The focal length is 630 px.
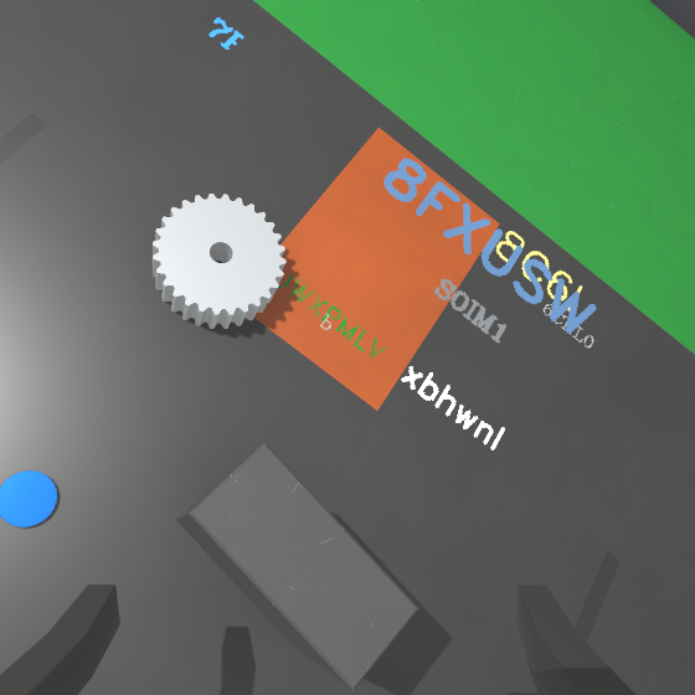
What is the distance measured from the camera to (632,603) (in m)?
0.29

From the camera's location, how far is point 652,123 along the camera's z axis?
1.33m

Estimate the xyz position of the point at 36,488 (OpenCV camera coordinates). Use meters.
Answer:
(-0.114, 0.052, 0.232)

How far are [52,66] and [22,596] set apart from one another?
0.723 feet

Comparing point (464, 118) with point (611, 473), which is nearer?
point (611, 473)

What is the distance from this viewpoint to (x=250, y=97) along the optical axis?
307mm

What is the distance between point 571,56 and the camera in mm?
1310

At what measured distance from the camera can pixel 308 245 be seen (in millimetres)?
294

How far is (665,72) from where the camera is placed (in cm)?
138.4

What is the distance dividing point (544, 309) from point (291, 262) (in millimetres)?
132

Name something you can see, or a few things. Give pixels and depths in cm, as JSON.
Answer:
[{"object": "gear", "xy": [209, 279], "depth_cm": 25.6}, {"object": "coin", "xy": [27, 498], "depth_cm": 23.1}]

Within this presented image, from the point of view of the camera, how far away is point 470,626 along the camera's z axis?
26.8 centimetres

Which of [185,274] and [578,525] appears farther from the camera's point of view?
[578,525]

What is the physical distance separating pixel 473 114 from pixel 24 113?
104.7 cm

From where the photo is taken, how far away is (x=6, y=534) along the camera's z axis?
22.7 centimetres

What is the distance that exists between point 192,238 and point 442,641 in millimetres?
195

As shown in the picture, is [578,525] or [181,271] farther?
[578,525]

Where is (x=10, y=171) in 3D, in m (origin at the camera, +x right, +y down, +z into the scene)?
(-0.140, -0.073, 0.263)
